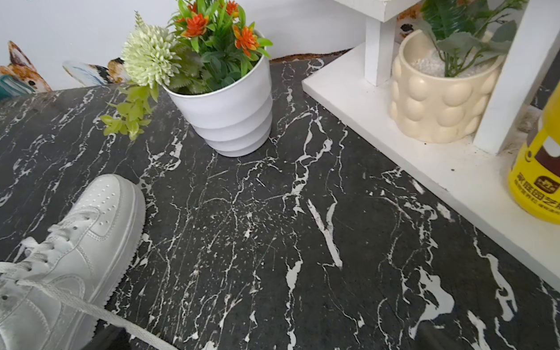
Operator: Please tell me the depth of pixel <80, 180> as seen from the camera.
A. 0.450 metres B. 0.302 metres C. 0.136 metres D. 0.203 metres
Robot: A. 0.450 metres
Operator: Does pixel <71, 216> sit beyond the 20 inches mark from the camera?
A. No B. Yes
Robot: A. No
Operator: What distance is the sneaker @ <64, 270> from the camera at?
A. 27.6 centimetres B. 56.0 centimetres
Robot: A. 27.6 centimetres
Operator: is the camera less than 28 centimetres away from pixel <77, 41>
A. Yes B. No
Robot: B. No
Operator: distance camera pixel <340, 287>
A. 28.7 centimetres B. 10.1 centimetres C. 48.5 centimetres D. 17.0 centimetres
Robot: A. 28.7 centimetres
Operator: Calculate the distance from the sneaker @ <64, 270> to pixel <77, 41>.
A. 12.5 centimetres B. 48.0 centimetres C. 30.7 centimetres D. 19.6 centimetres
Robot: B. 48.0 centimetres
